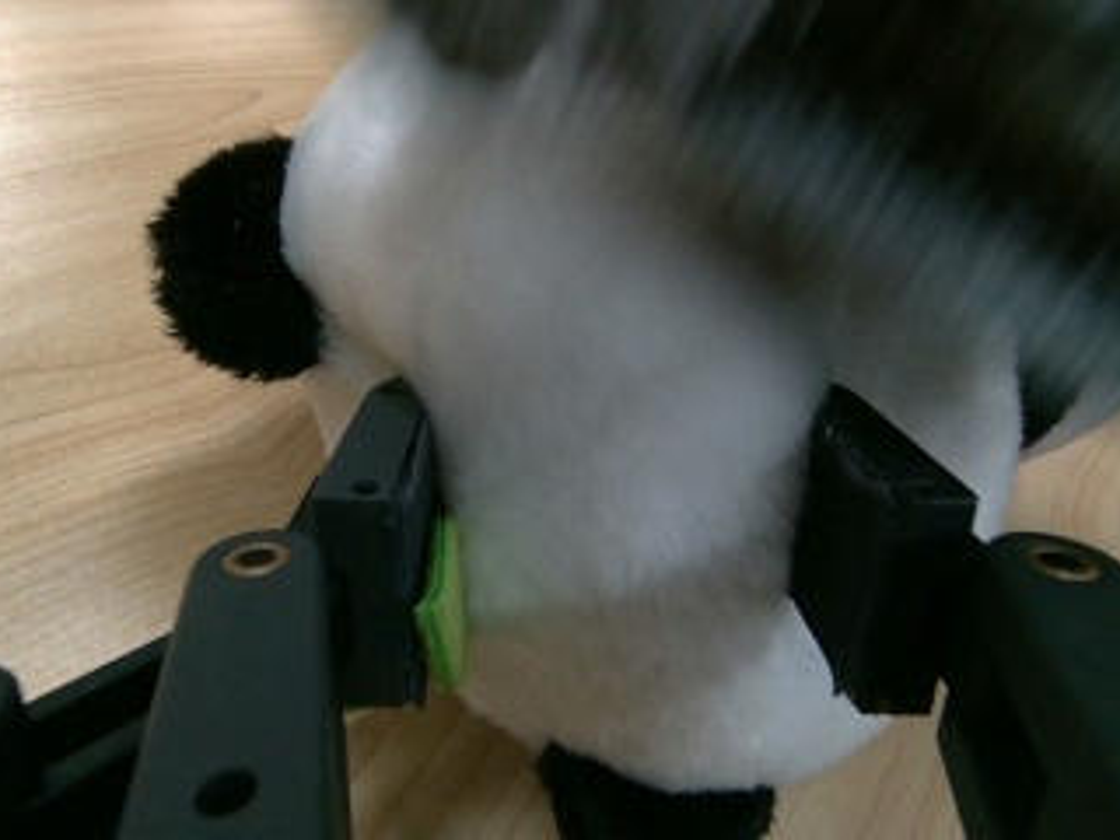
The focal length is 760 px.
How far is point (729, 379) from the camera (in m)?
0.10
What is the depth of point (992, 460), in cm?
9.5
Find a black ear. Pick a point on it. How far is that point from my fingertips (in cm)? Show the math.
Where the fingertips would meet: pixel (597, 463), depth ≈ 11.2 cm
Black ear: pixel (236, 302), depth ≈ 12.1 cm
Forward = object depth - fingertip depth = 12.1 - 11.2 = 0.9 cm
Right of the fingertips ≈ -5.7 cm
Down from the fingertips ≈ -2.5 cm
Distance = √(forward² + right² + down²) = √(0.9² + (-5.7)² + (-2.5)²) = 6.3 cm
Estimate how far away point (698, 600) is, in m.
0.10
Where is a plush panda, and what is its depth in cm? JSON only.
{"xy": [488, 264], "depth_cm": 9.8}
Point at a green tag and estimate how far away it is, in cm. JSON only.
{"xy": [442, 603], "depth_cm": 8.5}
